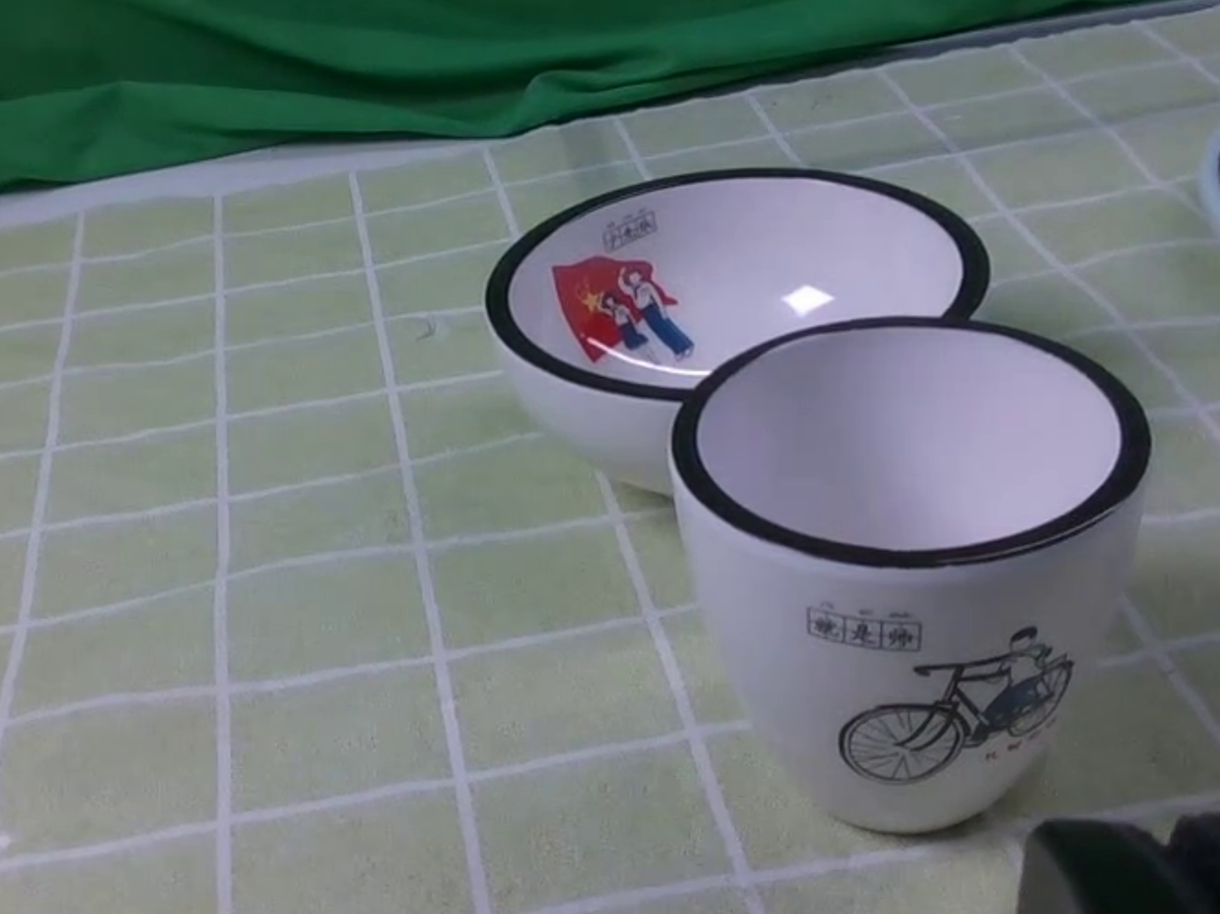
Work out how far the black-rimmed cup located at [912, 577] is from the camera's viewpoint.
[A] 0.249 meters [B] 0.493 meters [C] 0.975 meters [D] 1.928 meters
[A] 0.249 meters
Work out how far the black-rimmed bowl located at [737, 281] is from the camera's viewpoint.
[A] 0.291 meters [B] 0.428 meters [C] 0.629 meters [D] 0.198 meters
[B] 0.428 meters
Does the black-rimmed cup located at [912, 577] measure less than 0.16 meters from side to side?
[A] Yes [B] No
[A] Yes
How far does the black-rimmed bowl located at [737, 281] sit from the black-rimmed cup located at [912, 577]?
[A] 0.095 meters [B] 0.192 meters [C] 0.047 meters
[B] 0.192 meters
